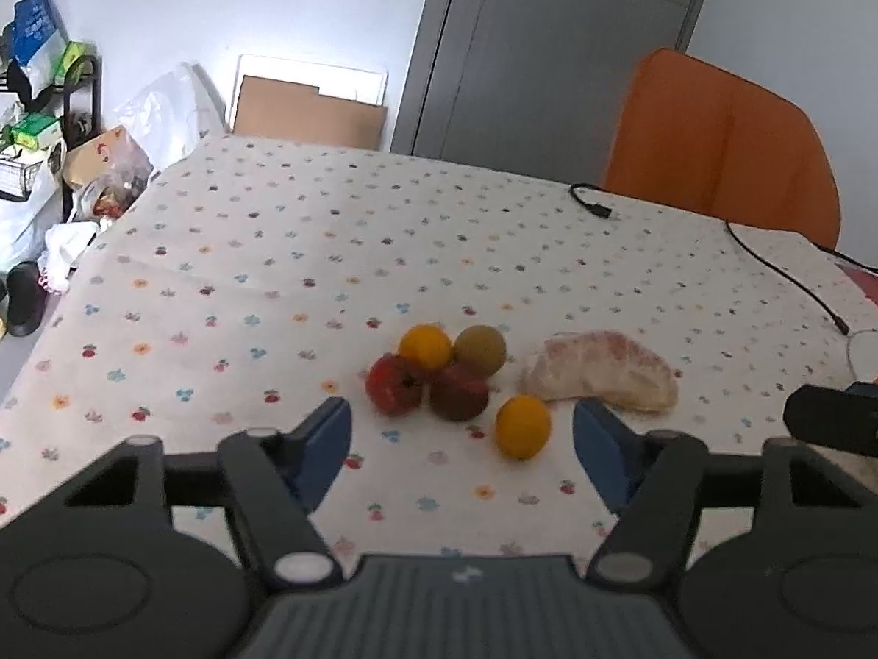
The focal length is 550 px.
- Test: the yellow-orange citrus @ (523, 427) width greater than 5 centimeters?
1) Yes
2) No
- 2
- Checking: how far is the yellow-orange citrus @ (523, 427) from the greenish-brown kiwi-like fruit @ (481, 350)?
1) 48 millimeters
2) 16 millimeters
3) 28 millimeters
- 1
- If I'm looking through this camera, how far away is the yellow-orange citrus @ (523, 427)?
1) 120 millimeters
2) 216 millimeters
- 2
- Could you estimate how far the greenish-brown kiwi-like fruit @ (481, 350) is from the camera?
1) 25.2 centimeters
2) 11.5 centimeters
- 1
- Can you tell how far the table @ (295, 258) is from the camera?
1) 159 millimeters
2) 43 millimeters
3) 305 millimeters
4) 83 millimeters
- 3
